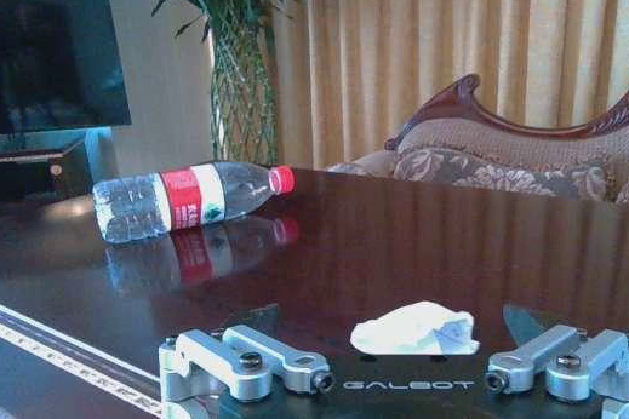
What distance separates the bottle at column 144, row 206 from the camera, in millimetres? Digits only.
459
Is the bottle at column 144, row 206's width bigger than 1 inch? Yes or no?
Yes
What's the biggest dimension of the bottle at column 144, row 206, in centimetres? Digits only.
20.5
